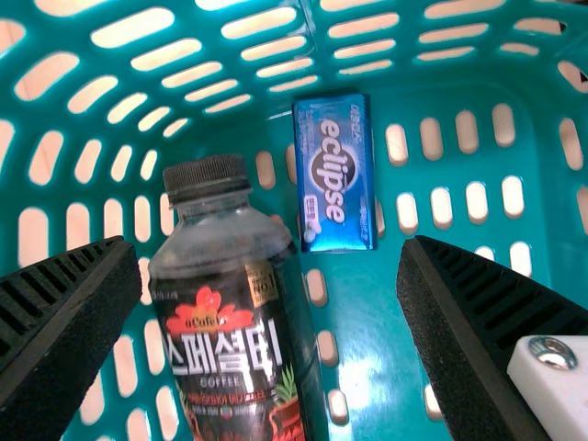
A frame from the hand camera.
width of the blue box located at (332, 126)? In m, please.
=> The blue box located at (332, 126): about 0.038m.
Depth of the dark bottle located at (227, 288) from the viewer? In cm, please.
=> It's about 14.8cm away.
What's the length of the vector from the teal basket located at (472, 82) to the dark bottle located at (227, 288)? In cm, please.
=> Around 15.9cm.
